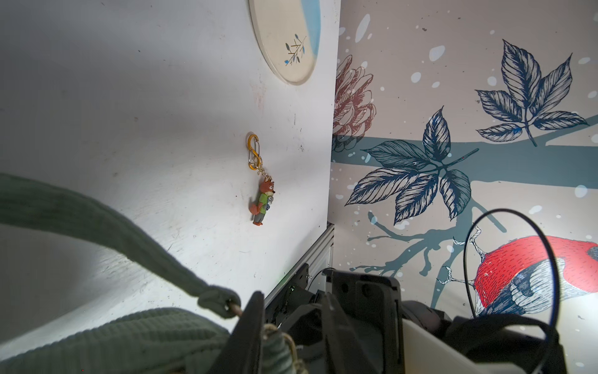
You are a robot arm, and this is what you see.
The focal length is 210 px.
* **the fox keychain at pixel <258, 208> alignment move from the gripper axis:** 6.1 cm left, then 10.6 cm down
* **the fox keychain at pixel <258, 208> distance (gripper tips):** 26.3 cm
